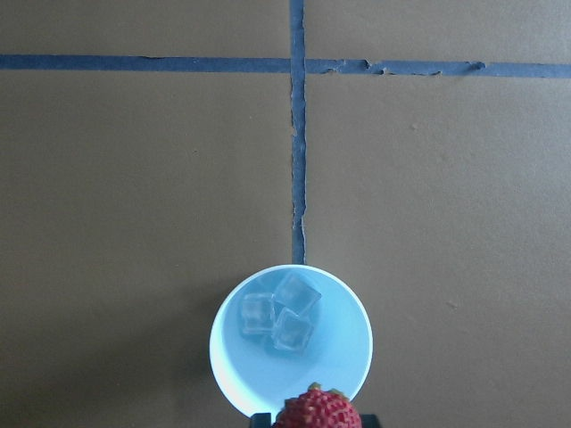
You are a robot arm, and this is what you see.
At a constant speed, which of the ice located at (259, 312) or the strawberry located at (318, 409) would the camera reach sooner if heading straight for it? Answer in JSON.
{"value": "the strawberry"}
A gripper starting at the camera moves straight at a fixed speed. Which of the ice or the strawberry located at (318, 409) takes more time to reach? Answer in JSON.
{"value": "the ice"}
